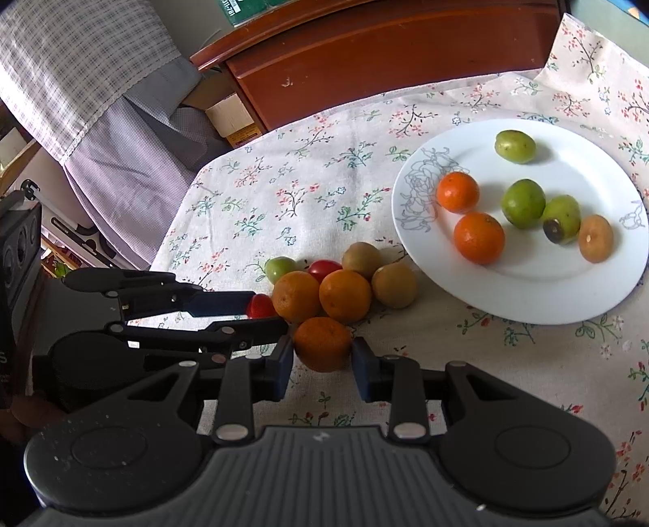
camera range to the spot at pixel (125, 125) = 43.0cm
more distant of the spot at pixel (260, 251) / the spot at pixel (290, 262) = the spot at pixel (260, 251)
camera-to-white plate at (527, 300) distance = 13.9cm
